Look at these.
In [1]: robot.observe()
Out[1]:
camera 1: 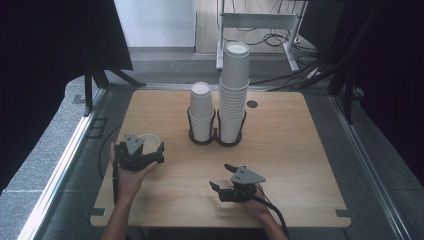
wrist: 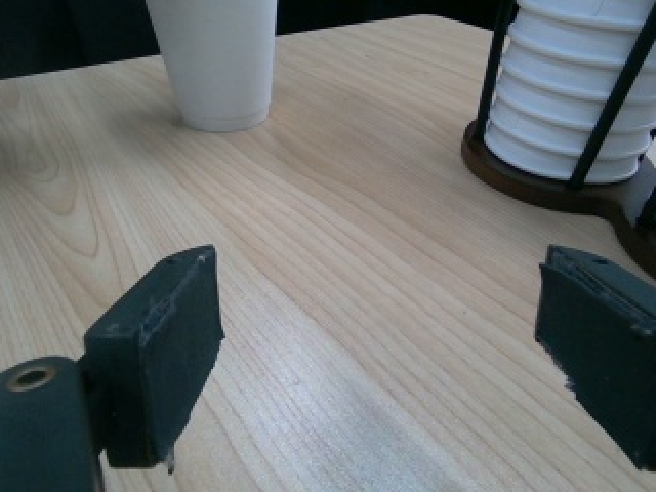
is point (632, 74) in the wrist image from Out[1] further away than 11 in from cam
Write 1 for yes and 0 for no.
0

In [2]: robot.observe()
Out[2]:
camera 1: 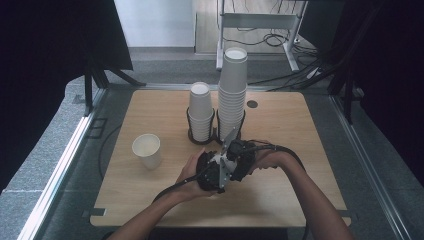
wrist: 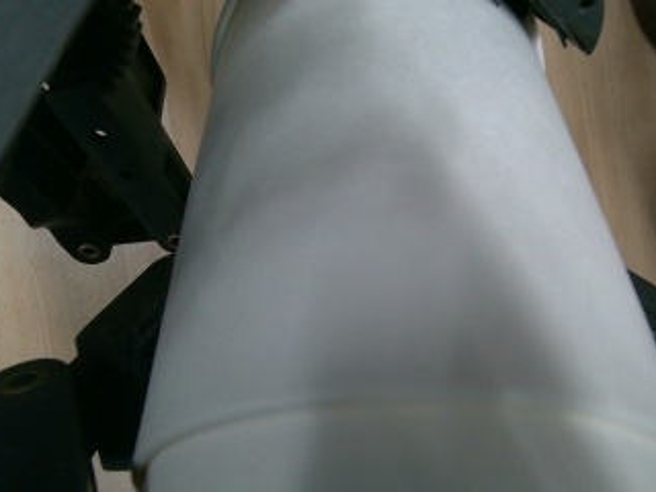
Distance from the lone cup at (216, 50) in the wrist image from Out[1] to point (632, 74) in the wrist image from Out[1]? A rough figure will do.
approx 8 in

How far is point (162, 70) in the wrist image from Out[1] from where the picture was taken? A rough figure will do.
Somewhere near 15 in.

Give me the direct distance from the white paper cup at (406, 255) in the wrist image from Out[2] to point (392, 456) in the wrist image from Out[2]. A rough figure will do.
It's about 1 in.

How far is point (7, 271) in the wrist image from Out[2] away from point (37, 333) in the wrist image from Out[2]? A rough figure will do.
The distance is about 1 in.

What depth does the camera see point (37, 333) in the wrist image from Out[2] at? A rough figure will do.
It's about 7 in away.

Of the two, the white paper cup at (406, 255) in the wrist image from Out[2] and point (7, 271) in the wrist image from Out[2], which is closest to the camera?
The white paper cup at (406, 255) in the wrist image from Out[2], by the look of it.

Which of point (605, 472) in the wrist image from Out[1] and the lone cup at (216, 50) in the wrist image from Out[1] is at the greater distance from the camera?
The lone cup at (216, 50) in the wrist image from Out[1] is farther.

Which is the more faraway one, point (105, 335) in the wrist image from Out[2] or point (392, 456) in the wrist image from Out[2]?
Looks like point (105, 335) in the wrist image from Out[2].

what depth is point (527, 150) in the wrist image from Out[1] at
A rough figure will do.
Approximately 9 in.

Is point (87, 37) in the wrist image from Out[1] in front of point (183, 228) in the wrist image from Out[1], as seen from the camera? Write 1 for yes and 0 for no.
0

